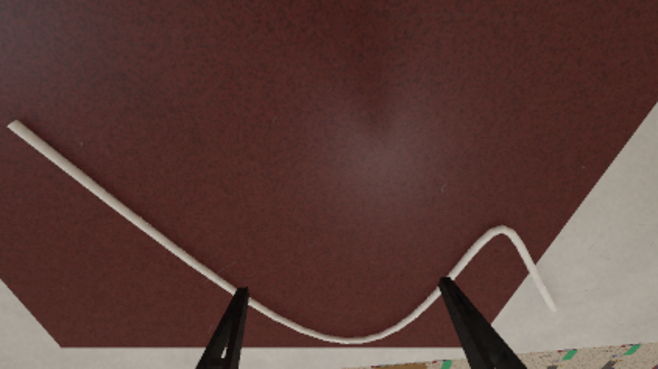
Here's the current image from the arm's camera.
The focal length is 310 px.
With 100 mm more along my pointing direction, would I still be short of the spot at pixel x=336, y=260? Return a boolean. false
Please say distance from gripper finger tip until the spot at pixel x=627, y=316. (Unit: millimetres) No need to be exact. 293 mm
